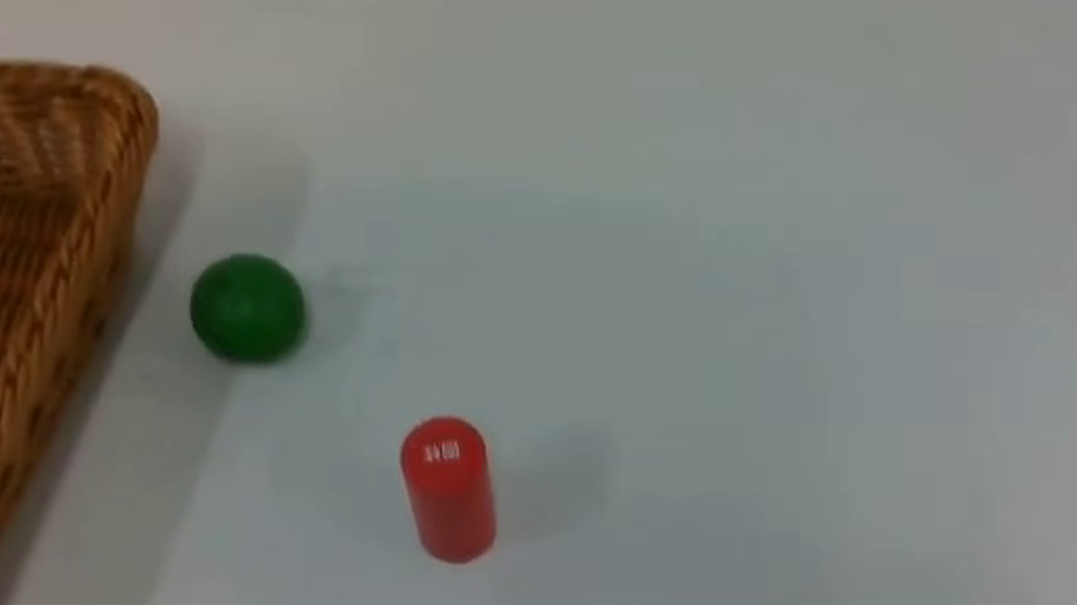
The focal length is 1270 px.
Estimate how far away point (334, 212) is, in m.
0.571
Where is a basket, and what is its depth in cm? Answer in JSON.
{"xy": [24, 160], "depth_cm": 55.4}
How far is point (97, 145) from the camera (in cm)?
53.1
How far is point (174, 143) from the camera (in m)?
0.599
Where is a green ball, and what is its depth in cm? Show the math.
Location: (246, 306)
Edge pixels: (191, 307), (304, 307)
Size in the image = 304 - 191 = 113 px
Physical size ≈ 4.3 cm
Distance from the camera = focal length * physical size / size in the image = 1270 * 4.3 / 113 = 48.3 cm
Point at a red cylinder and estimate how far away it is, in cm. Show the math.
Location: (447, 465)
Edge pixels: (410, 498), (488, 482)
Size in the image = sqrt((488 - 410)^2 + (498 - 482)^2) = 80 px
Physical size ≈ 2.7 cm
Distance from the camera = focal length * physical size / size in the image = 1270 * 2.7 / 80 = 42.9 cm
